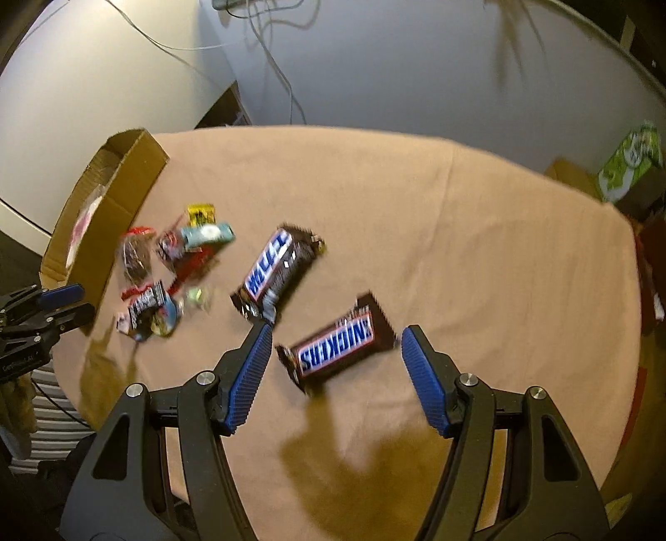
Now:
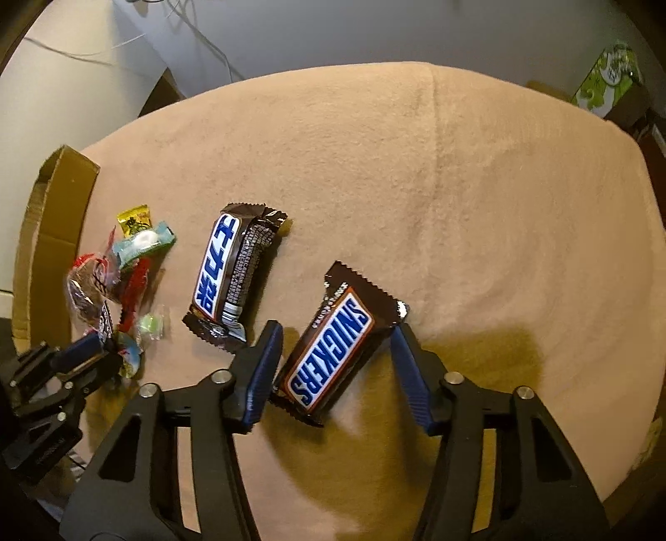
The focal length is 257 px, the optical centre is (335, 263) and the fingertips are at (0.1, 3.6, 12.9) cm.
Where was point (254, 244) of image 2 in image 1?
[299, 256]
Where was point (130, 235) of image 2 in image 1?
[197, 224]
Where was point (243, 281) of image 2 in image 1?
[285, 280]
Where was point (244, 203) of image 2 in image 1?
[296, 226]
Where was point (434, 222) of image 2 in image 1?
[424, 269]
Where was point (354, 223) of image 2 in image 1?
[369, 258]
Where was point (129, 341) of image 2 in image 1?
[171, 304]
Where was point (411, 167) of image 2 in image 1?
[417, 227]
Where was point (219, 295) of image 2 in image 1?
[265, 285]
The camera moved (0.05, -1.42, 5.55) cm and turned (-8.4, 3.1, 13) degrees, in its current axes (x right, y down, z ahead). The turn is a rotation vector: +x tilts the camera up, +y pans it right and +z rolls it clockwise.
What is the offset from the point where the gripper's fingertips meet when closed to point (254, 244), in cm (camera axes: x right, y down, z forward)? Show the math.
Match in image 1: (299, 256)
Lens distortion: too large to triangulate
Depth: about 11.7 cm
Right of the camera = (x - centre x) * depth / focal length = (254 - 335) * 11.7 / 257 = -3.7 cm
Down from the camera = (y - centre y) * depth / focal length = (244 - 263) * 11.7 / 257 = -0.9 cm
Offset = (right, down, depth) - fingertips = (-3.7, -0.9, 11.7) - (0.1, 3.6, 12.9) = (-3.8, -4.5, -1.2) cm
Between the fingers? no
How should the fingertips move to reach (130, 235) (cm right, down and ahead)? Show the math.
Match in image 1: (197, 224)
Lens distortion: too large to triangulate
Depth: about 13.7 cm
Right of the camera: about -14.4 cm
Down from the camera: about -1.9 cm
Offset = (right, down, depth) - fingertips = (-14.4, -1.9, 13.7) - (0.1, 3.6, 12.9) = (-14.5, -5.5, 0.8) cm
Between the fingers? no
